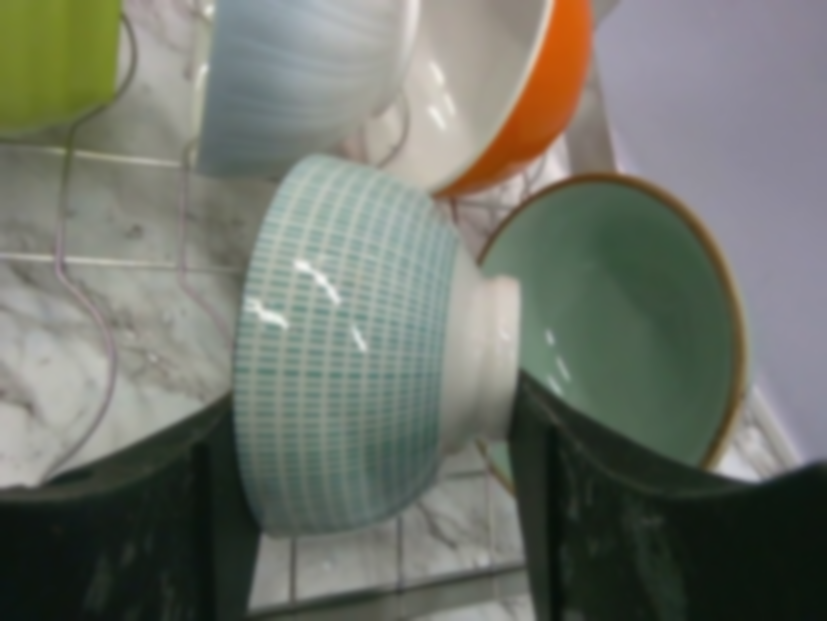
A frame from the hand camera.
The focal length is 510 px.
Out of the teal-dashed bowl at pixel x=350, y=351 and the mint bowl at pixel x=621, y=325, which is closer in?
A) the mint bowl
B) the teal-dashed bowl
B
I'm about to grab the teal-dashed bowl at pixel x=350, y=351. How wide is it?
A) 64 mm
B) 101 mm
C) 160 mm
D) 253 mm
A
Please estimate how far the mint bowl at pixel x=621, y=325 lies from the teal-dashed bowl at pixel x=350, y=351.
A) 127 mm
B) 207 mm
A
